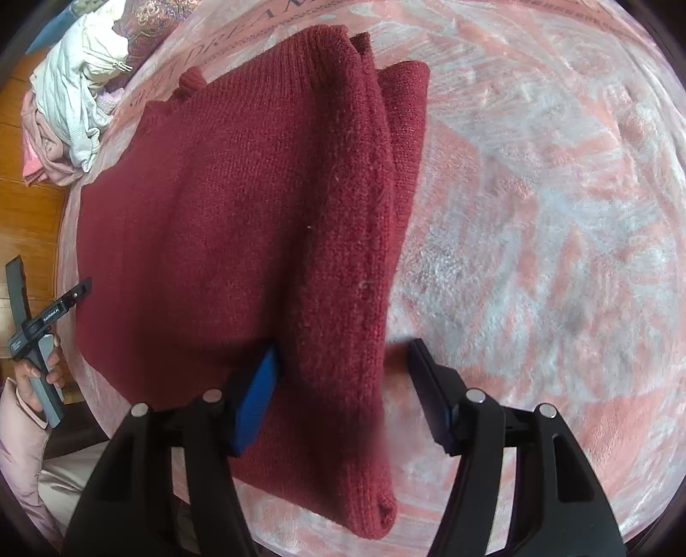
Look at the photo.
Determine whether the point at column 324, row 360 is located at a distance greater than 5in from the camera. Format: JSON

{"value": false}

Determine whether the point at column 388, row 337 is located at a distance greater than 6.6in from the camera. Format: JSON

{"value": false}

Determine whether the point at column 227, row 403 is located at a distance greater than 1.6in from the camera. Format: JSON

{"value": true}

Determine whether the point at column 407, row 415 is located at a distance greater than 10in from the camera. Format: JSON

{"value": false}

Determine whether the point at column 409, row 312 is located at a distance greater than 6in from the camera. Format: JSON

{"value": false}

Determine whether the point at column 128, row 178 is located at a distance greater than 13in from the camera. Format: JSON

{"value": false}

